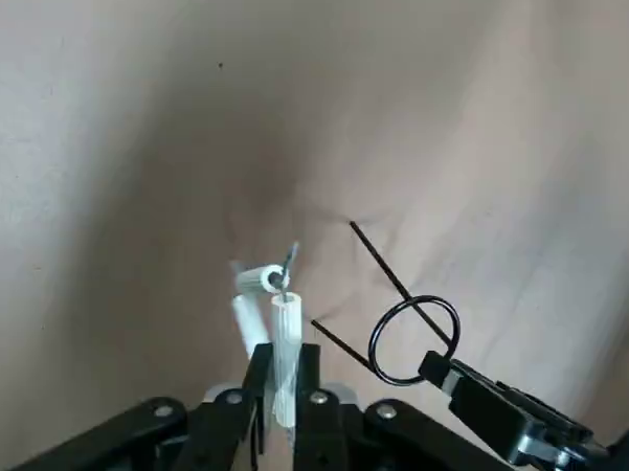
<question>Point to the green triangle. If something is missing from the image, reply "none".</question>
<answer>none</answer>
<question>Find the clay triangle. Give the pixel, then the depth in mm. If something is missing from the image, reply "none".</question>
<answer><286, 339>, 147 mm</answer>
